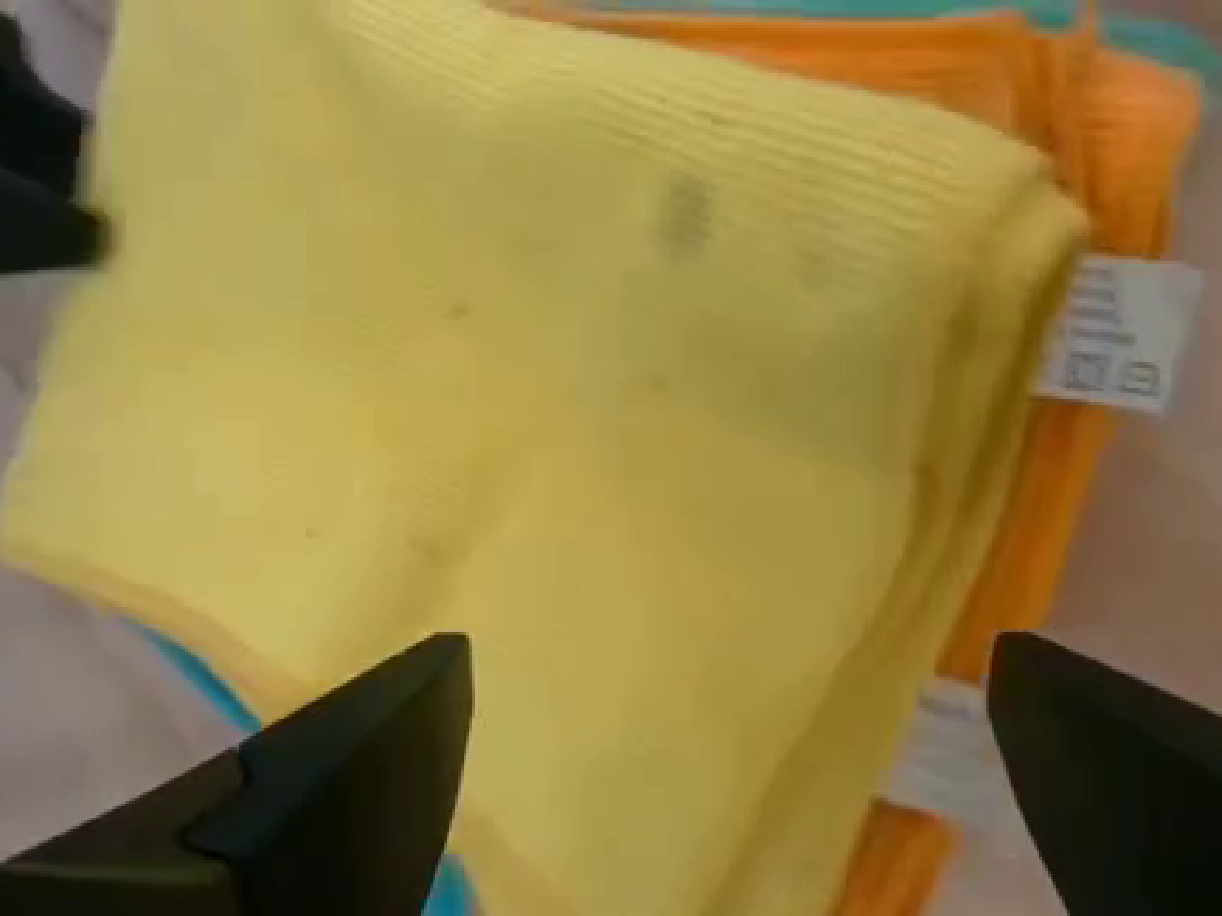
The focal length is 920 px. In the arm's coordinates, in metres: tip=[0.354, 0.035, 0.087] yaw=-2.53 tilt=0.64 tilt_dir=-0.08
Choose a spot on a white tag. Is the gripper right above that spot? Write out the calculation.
White tag: at (1125, 327)
Where the gripper would land: (855, 636)
Error right in the picture ≈ 0.036 m
Error up in the picture ≈ 0.054 m
Picture right, in the arm's axes = (cos(yaw), sin(yaw)) = (cos(-2.53), sin(-2.53)) = (-0.819, -0.574)
Picture up, in the arm's axes = (-sin(yaw), cos(yaw)) = (0.574, -0.819)
Move = error right · picture right + error up · picture up = 0.036 · (-0.819, -0.574) + 0.054 · (0.574, -0.819) = (0.002, -0.065) m
Target = tip + move = (0.354, 0.035) + (0.002, -0.065) = (0.356, -0.030) m
Length of the move = √(0.002² + (-0.065)²) = 0.065 m
Lined up (within 0.02 m)? 0.065 ≥ 0.02, so no
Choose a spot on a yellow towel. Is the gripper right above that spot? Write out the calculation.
Yellow towel: at (537, 366)
Where the gripper would land: (855, 636)
Error right in the picture ≈ -0.056 m
Error up in the picture ≈ 0.046 m
Picture right, in the arm's axes = (cos(yaw), sin(yaw)) = (cos(-2.53), sin(-2.53)) = (-0.819, -0.574)
Picture up, in the arm's axes = (-sin(yaw), cos(yaw)) = (0.574, -0.819)
Move = error right · picture right + error up · picture up = -0.056 · (-0.819, -0.574) + 0.046 · (0.574, -0.819) = (0.072, -0.006) m
Target = tip + move = (0.354, 0.035) + (0.072, -0.006) = (0.426, 0.029) m
Length of the move = √(0.072² + (-0.006)²) = 0.072 m
Lined up (within 0.02 m)? 0.072 ≥ 0.02, so no
